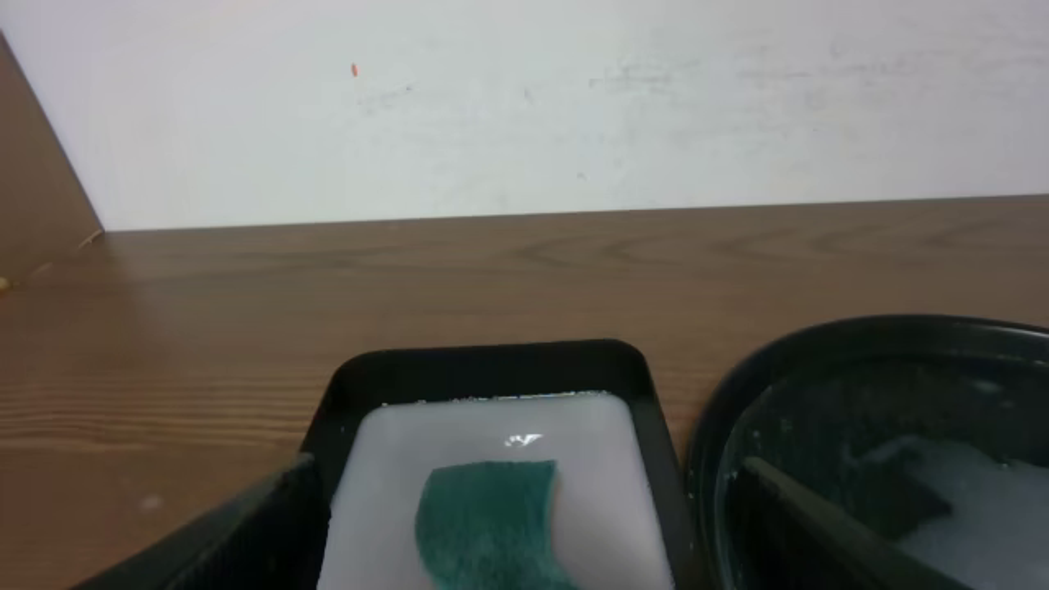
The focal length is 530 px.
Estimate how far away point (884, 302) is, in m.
0.423
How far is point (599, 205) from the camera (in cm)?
60.7
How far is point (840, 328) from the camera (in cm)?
36.8
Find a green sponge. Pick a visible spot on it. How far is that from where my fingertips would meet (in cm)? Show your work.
Where the fingertips would meet: pixel (524, 484), depth ~ 9.5 cm
Green sponge: pixel (482, 517), depth ~ 24.3 cm
Ahead = object depth - fingertip depth = 24.3 - 9.5 = 14.8 cm
Right of the fingertips ~ -2.1 cm
Down from the fingertips ~ 6.7 cm
Straight-line distance = sqrt(ahead**2 + right**2 + down**2) = sqrt(14.8**2 + (-2.1)**2 + 6.7**2) = 16.4 cm
